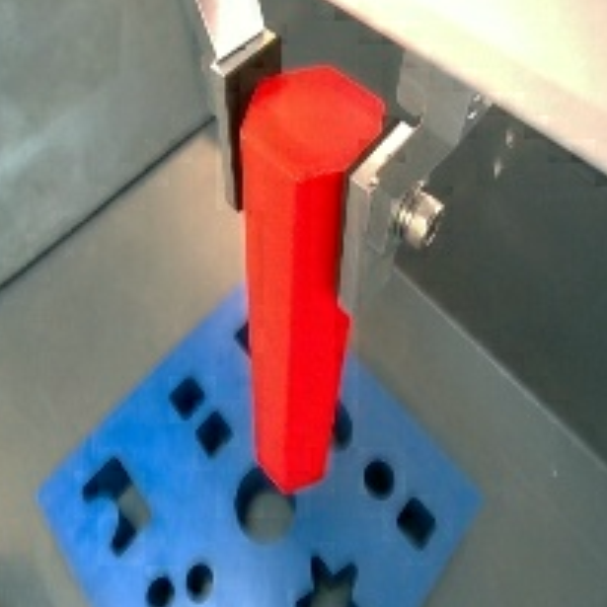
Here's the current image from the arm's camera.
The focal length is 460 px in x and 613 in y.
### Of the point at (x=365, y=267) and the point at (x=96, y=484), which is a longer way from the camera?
The point at (x=96, y=484).

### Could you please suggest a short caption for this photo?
Gripper holding a red peg

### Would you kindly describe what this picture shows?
A gripper with metal jaws holds a long, red, faceted peg above a blue board with cut-out holes of various shapes, including round, square and star-like ones.

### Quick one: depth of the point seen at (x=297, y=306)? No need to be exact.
6 in.

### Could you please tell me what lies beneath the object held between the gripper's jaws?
A blue board with variously shaped holes lies beneath it.

